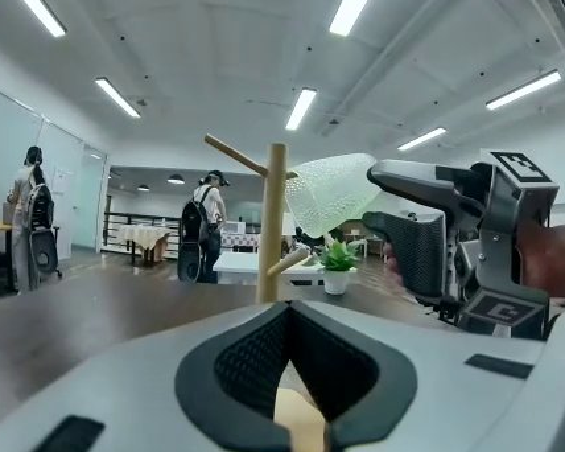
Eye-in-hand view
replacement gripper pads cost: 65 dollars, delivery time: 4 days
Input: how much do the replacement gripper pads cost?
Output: 65 dollars
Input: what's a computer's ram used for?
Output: it temporarily holds the data and programs the computer is using right now.
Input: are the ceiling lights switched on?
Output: yes, the ceiling lights are glowing.
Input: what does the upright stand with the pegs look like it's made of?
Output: light-colored wood
Input: Give me the range from the camera to the spot @ [273, 218]. Answer in metres. No need to be exact. Digits only.
Output: 0.2
Input: For pixel [412, 132] and the cup @ [333, 190], whose distance to the camera is larger?
Output: pixel [412, 132]
Input: Let me check the distance from pixel [268, 94] to the spot @ [273, 218]. Answer in metres. No need to be exact. Digits only.
Output: 4.2
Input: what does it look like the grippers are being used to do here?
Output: handling a cup at a wooden rack
